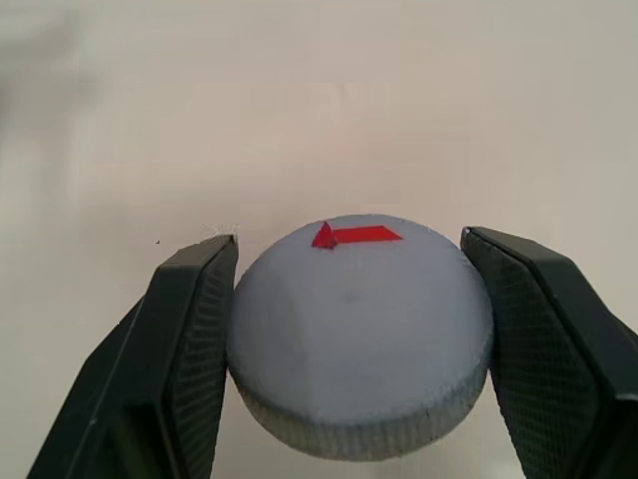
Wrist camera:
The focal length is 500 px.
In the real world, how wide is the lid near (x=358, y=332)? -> about 4.4 cm
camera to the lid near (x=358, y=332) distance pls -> about 7.7 cm
